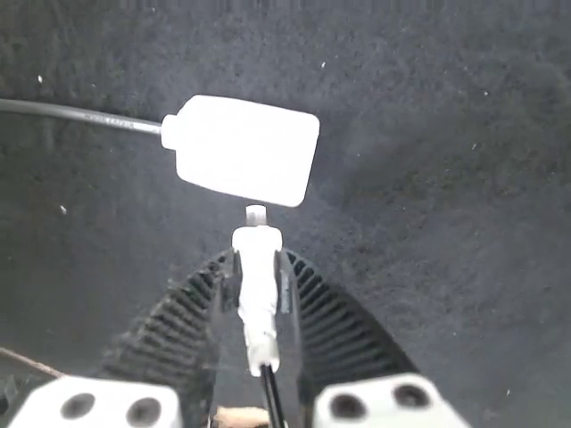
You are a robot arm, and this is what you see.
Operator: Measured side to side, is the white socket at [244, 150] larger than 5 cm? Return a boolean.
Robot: False
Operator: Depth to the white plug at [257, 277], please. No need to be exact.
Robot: 12 cm
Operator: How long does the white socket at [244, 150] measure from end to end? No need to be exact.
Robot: 6 cm
